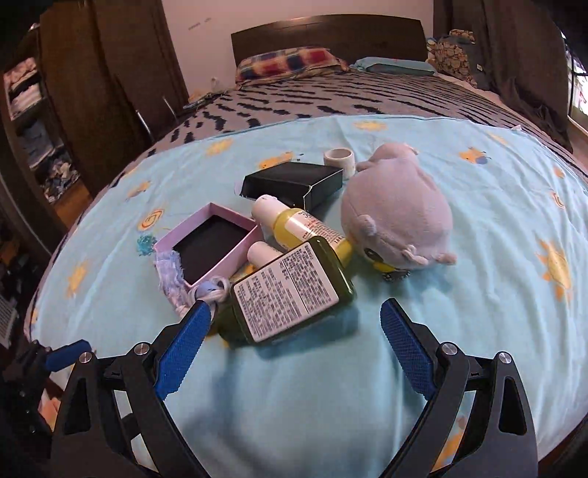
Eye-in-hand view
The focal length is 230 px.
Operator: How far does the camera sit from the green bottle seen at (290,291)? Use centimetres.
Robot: Roughly 10.8 centimetres.
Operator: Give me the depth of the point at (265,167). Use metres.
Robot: Roughly 0.289 metres.
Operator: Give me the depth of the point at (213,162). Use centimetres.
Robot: Roughly 34.5 centimetres.
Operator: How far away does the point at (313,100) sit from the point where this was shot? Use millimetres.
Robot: Roughly 554 millimetres.
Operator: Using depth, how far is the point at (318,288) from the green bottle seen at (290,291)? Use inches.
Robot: Roughly 0.6 inches.
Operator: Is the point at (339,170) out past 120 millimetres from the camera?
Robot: Yep.
